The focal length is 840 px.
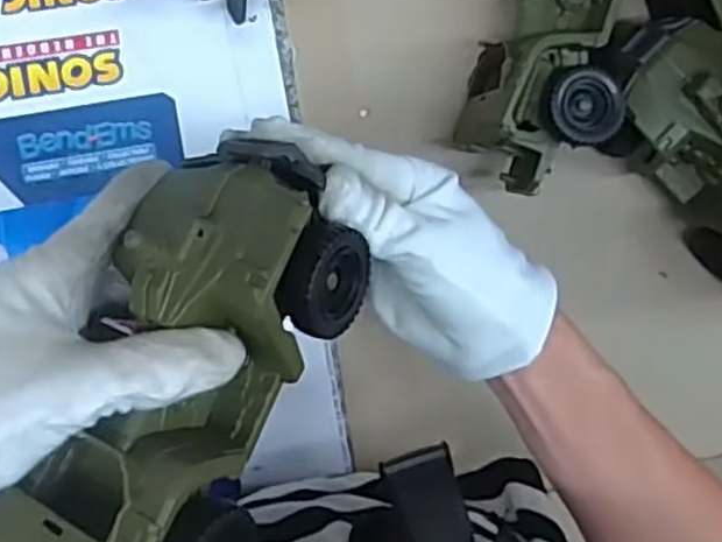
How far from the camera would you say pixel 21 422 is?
0.270 metres

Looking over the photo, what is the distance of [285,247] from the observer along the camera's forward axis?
29.9 centimetres

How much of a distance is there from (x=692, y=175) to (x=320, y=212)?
30.5 cm

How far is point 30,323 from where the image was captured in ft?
0.942

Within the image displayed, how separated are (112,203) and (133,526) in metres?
0.124

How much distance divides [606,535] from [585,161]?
0.264m

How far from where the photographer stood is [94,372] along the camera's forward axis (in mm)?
278

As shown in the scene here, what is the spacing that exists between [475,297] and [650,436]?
9.4cm

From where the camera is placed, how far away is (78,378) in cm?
27.7

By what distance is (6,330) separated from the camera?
28.4cm

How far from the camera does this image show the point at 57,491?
310 millimetres

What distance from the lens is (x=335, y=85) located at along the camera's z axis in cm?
51.7

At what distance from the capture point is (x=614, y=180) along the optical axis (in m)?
0.560

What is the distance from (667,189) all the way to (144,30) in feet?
1.115

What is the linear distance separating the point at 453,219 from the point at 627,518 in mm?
139

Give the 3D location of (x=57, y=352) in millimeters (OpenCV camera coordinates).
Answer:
(-104, 27, 281)

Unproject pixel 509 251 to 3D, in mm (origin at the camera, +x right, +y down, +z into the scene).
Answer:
(61, -10, 366)

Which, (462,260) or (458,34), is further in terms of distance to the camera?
(458,34)

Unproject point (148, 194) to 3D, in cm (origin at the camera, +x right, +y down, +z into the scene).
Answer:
(-8.8, -3.2, 33.7)
